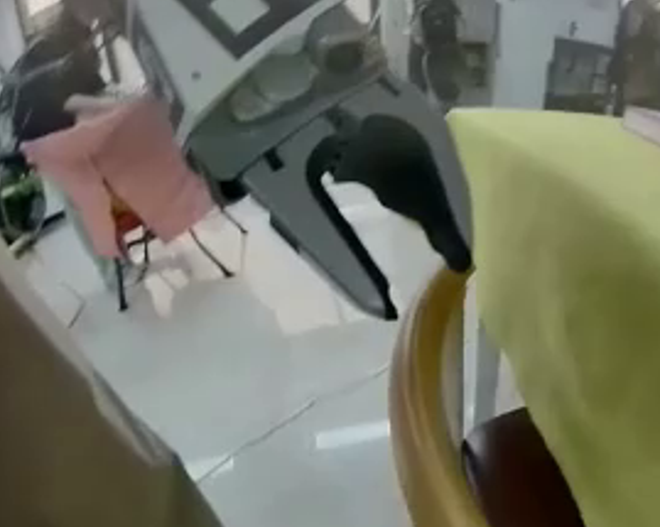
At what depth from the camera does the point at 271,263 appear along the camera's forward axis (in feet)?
6.46

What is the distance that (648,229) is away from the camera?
15.2 centimetres

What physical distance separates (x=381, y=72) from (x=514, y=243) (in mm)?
186

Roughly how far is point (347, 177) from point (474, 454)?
0.34 metres

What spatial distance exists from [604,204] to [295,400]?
108.5 centimetres

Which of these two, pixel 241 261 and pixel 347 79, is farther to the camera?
pixel 241 261

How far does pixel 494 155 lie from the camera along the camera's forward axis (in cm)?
33.2

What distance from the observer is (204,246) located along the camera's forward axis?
231.4cm

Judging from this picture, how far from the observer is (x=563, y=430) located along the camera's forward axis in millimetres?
233

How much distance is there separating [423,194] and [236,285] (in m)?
1.71

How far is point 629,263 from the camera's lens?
0.16 m

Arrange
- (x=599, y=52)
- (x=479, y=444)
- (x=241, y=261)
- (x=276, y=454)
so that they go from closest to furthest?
(x=479, y=444) < (x=276, y=454) < (x=241, y=261) < (x=599, y=52)

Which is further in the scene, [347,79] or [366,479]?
[366,479]

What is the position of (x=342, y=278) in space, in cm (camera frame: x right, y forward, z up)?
(0.6, 18.3, -0.7)

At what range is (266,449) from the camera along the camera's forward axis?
99.3 centimetres

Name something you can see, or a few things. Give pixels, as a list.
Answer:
- rail [437, 471]

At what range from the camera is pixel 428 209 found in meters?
0.21

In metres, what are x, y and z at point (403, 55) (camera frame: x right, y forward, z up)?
(0.516, 3.350, 1.872)
